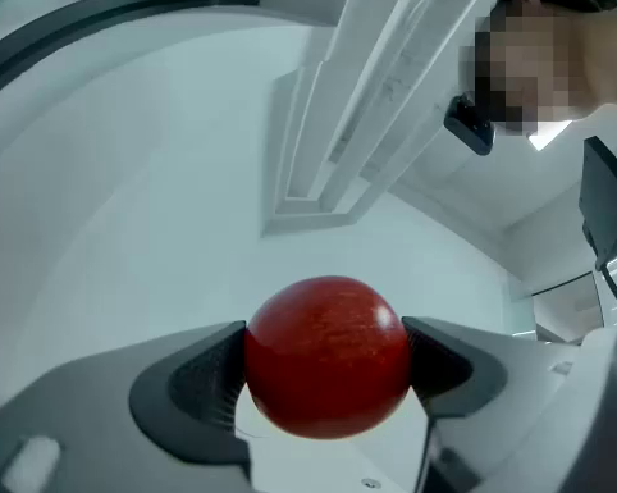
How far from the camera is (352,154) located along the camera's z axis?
88.2 cm

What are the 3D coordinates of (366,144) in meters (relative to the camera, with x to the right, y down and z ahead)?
(0.264, -0.478, 0.797)

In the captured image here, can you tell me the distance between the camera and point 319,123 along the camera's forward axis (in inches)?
30.91

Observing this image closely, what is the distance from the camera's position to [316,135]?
84.4 cm

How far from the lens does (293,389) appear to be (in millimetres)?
62

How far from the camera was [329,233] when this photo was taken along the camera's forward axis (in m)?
1.217

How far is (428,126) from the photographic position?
1.958 feet

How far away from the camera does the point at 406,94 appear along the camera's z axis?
1.721 feet

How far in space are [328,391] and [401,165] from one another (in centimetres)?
99.0

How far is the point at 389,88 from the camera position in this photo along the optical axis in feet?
1.779

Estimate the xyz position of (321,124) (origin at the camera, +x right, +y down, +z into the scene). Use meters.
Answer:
(0.052, -0.560, 0.790)

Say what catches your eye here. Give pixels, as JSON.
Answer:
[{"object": "apple", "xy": [328, 355]}]
